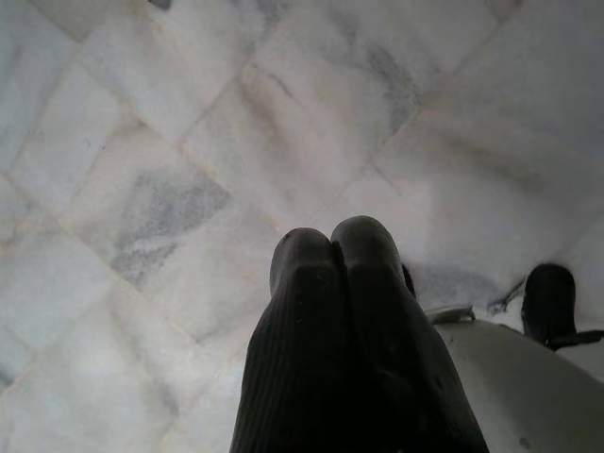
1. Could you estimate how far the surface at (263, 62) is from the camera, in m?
0.655 m or so.
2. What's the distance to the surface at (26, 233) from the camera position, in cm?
Approximately 72.6 cm.
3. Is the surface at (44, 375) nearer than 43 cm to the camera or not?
no
